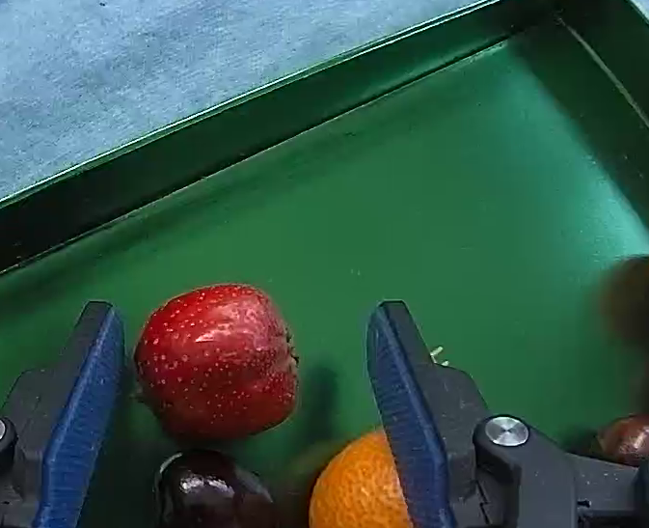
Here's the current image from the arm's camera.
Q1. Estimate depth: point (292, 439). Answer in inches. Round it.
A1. 6 inches

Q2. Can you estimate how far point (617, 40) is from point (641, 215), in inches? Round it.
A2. 3 inches

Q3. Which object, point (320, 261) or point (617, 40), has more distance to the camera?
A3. point (617, 40)

